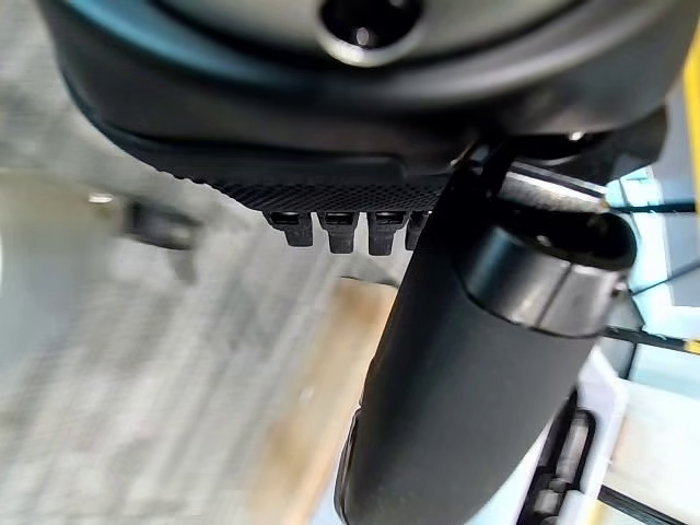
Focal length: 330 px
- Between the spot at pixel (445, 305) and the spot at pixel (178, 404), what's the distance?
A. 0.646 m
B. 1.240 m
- A.
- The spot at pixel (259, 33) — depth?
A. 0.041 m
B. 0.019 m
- A.
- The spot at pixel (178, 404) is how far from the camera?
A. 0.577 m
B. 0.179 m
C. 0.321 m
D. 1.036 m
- A.
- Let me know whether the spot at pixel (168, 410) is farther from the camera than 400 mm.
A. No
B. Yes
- B.
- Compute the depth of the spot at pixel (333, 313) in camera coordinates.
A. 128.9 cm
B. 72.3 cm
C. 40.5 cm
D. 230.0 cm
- B.
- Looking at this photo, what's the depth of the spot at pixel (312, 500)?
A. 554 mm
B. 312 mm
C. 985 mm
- A.
